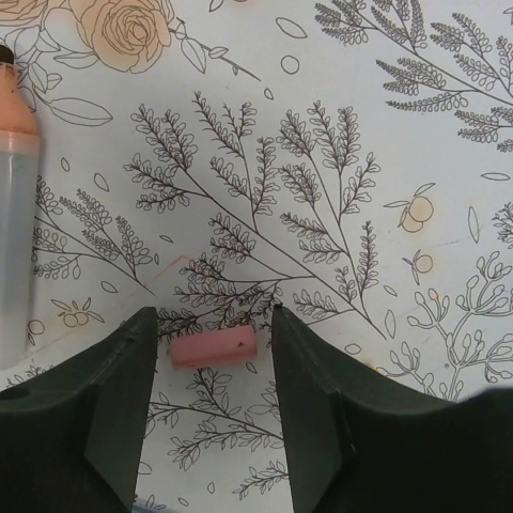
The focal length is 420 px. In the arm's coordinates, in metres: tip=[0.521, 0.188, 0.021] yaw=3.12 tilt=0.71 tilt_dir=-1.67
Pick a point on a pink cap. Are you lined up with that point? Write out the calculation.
Pink cap: at (231, 344)
Going straight down, the gripper lands at: (213, 311)
Gap right in the image ~ 0.006 m
Gap up in the image ~ -0.012 m
Image right, in the arm's axes = (cos(yaw), sin(yaw)) = (cos(3.12), sin(3.12)) = (-1.000, 0.022)
Image up, in the arm's axes = (-sin(yaw), cos(yaw)) = (-0.022, -1.000)
Move = gap right * image right + gap up * image up = 0.006 * (-1.000, 0.022) + (-0.012) * (-0.022, -1.000) = (-0.006, 0.012) m
Goal = tip + move = (0.521, 0.188) + (-0.006, 0.012) = (0.515, 0.200) m
Distance to move = sqrt((-0.006)**2 + 0.012**2) = 0.013 m
Lined up (within 0.02 m)? 0.013 < 0.02, so yes
